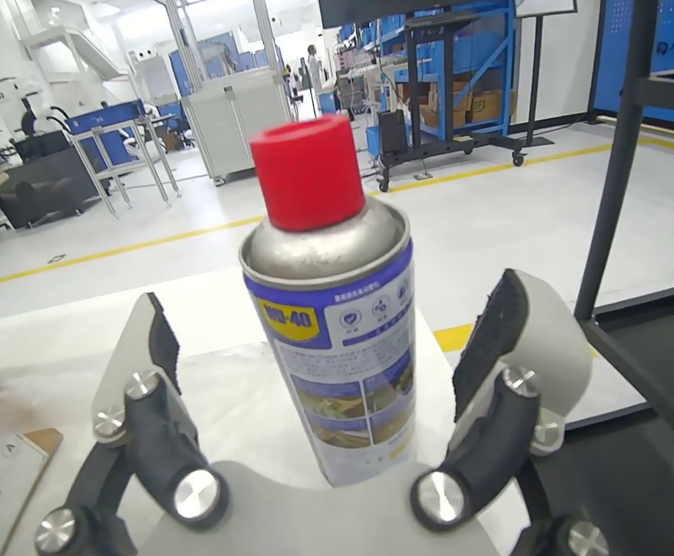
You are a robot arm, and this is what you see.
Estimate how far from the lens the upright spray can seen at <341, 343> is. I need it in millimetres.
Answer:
112 mm, roughly.
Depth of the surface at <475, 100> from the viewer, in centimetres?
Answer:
Close to 263.7 cm.
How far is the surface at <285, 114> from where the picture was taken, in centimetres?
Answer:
Roughly 319.3 cm from the viewpoint.
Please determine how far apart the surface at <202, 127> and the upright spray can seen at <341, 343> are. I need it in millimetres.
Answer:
Around 3702 mm.
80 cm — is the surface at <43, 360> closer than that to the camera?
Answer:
yes
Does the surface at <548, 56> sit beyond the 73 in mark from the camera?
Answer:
yes
